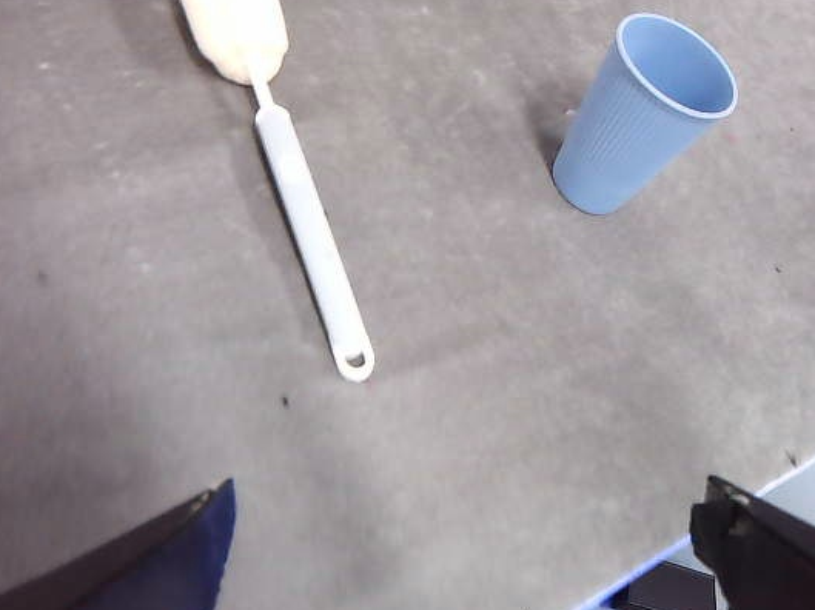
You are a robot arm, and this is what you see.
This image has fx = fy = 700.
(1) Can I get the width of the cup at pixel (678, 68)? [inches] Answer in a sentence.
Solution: The breadth of the cup at pixel (678, 68) is about 2.8 in.
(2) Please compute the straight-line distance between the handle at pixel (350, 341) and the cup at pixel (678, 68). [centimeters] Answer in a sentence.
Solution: The handle at pixel (350, 341) and the cup at pixel (678, 68) are 28.0 cm apart.
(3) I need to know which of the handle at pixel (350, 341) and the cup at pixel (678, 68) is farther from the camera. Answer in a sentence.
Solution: From the camera's viewpoint, the farther of the handle at pixel (350, 341) and the cup at pixel (678, 68) is the cup.
